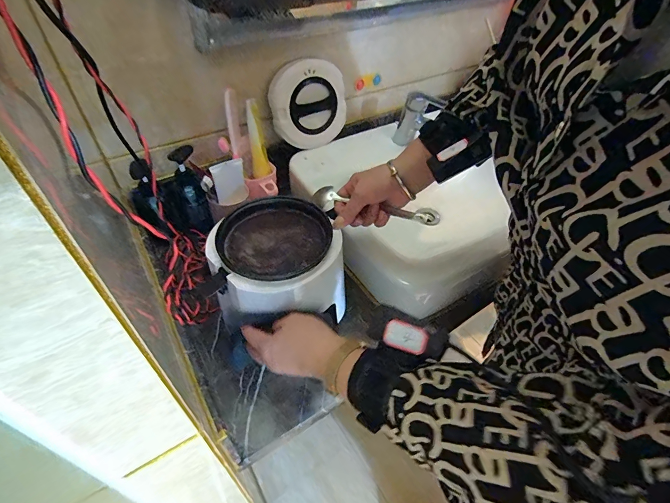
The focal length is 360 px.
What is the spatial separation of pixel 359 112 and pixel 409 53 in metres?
0.173

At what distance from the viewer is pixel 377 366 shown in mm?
327

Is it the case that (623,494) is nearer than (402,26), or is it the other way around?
(623,494)

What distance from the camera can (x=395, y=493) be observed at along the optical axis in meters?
1.024

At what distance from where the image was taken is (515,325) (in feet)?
1.466

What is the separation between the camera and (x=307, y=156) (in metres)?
0.783

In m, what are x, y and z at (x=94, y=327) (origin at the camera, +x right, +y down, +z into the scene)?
(-0.127, 0.040, 0.190)

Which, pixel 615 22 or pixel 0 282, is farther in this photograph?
pixel 615 22

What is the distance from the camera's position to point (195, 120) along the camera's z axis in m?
0.674

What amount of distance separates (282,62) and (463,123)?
422 mm

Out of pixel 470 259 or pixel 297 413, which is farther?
pixel 470 259

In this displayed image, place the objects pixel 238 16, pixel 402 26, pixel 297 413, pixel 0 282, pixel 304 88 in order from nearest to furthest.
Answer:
pixel 0 282 < pixel 297 413 < pixel 238 16 < pixel 304 88 < pixel 402 26

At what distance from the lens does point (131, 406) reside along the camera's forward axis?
0.248m

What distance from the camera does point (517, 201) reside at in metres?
0.295

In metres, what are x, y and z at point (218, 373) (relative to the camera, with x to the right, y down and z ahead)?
(-0.173, 0.181, 0.537)

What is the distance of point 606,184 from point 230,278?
14.91 inches

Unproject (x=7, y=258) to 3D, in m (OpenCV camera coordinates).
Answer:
(-0.133, 0.003, 0.146)

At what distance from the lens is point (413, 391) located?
296mm

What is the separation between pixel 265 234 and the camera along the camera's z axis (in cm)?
51.3

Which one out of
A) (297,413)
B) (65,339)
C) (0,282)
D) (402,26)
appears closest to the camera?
(0,282)

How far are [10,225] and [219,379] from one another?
445mm

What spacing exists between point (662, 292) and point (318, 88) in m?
0.691

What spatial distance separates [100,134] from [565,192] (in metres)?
0.680
